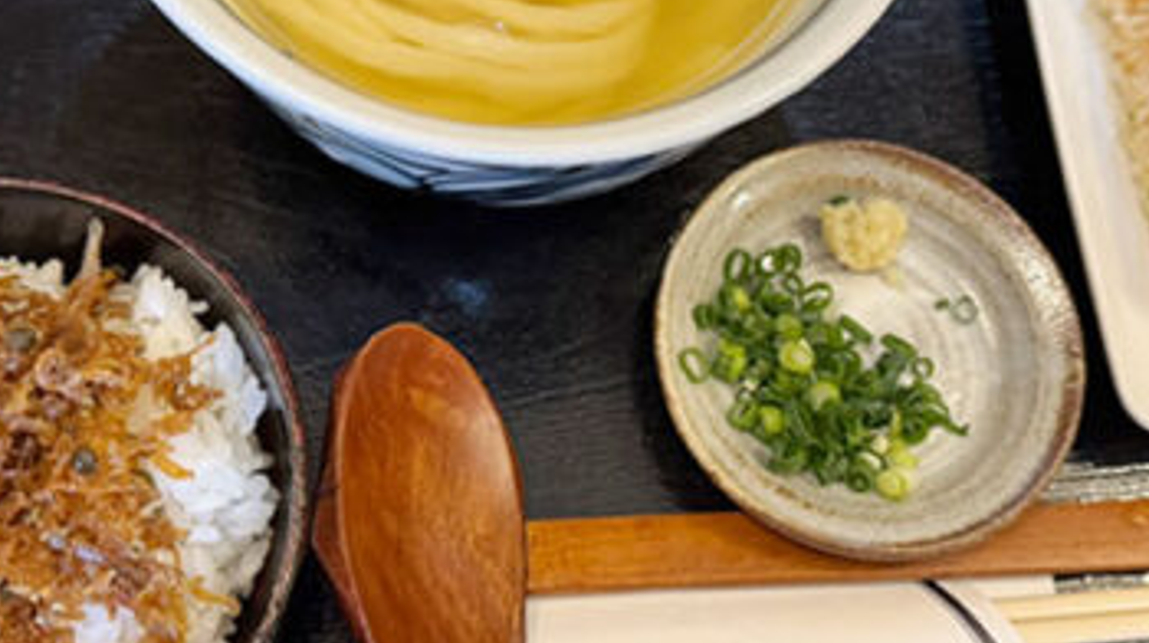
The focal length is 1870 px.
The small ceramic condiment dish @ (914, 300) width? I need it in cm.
9.1 cm.
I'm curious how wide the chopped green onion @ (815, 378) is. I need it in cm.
4.5 cm.
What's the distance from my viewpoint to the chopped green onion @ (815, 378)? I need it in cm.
37.5 cm.
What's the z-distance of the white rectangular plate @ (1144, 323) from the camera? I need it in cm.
39.3 cm.
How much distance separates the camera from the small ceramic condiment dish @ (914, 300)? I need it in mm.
397 mm.
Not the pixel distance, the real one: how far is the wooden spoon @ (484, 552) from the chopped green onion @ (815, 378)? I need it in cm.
7.7 cm.
